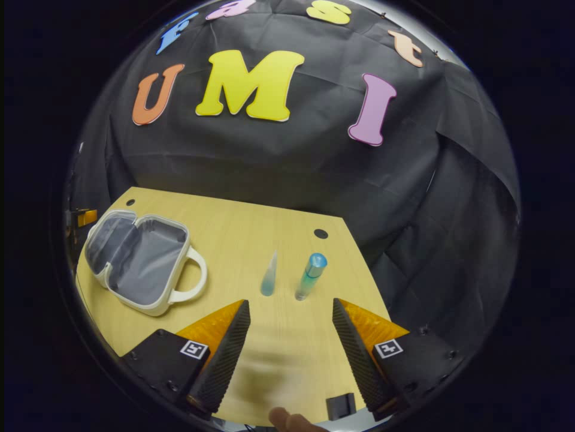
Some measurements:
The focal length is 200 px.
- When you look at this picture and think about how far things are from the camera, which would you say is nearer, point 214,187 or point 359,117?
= point 359,117
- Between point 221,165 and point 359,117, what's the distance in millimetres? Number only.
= 560
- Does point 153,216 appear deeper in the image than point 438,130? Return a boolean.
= false
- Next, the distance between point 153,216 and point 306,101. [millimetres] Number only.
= 649
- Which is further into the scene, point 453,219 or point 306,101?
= point 453,219
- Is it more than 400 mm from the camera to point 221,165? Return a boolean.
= true
